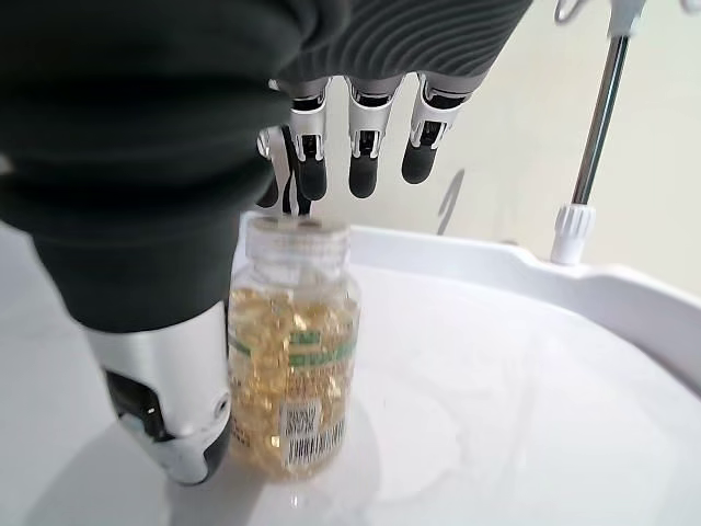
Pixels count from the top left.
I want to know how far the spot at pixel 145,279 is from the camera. 50 mm.
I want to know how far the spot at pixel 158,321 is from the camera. 54 mm.
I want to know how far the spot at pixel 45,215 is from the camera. 42 mm.
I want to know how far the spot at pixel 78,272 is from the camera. 48 mm.
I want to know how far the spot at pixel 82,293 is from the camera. 49 mm.
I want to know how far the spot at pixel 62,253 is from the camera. 46 mm.
